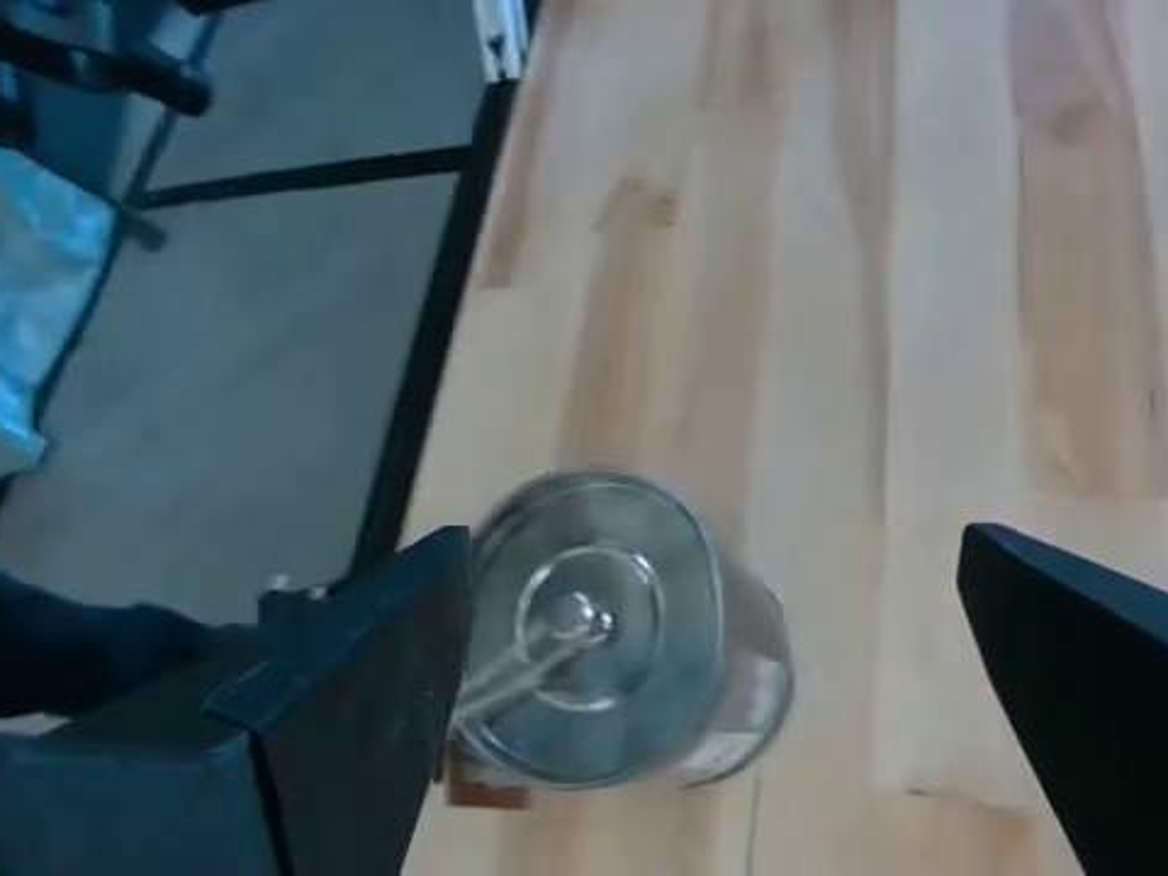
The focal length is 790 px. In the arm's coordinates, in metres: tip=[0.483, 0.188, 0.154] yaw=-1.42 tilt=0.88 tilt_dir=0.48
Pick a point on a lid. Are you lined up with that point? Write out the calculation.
Lid: pixel (594, 536)
Going straight down, the gripper lands at: (882, 711)
Error right in the image ≈ -0.052 m
Error up in the image ≈ 0.031 m
Image right, in the arm's axes = (cos(yaw), sin(yaw)) = (cos(-1.42), sin(-1.42)) = (0.150, -0.989)
Image up, in the arm's axes = (-sin(yaw), cos(yaw)) = (0.989, 0.150)
Move = error right · image right + error up · image up = -0.052 · (0.150, -0.989) + 0.031 · (0.989, 0.150) = (0.023, 0.056) m
Goal = tip + move = (0.483, 0.188) + (0.023, 0.056) = (0.506, 0.244) m
Length of the move = √(0.023² + 0.056²) = 0.061 m
Lined up (within 0.02 m)? 0.061 ≥ 0.02, so no
